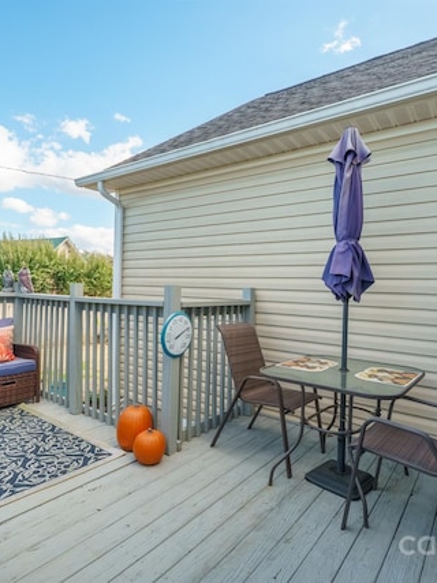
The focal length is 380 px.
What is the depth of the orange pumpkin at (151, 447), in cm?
298.2
